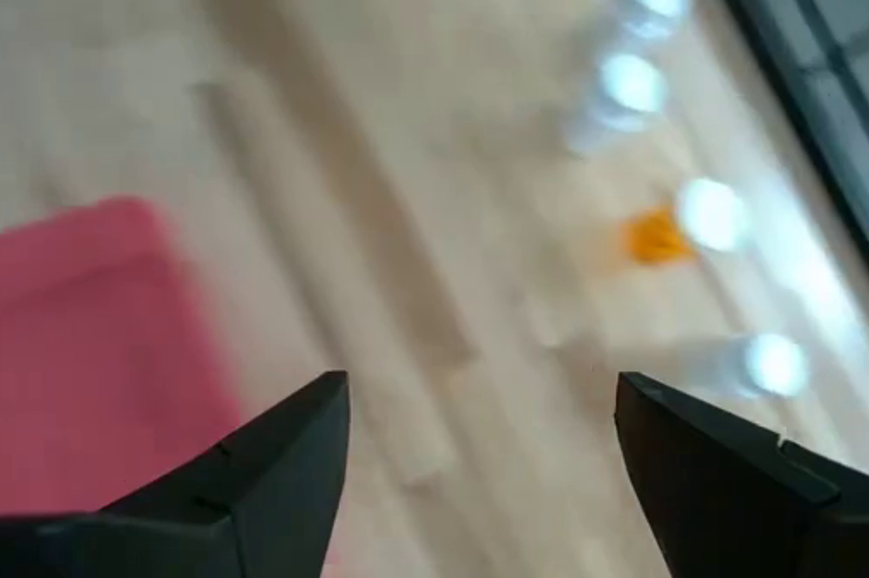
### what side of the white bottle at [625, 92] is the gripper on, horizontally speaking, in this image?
left

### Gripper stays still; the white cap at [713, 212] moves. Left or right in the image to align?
left

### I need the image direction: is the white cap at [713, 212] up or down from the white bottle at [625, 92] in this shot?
down

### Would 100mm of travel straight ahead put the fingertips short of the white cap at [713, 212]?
Yep

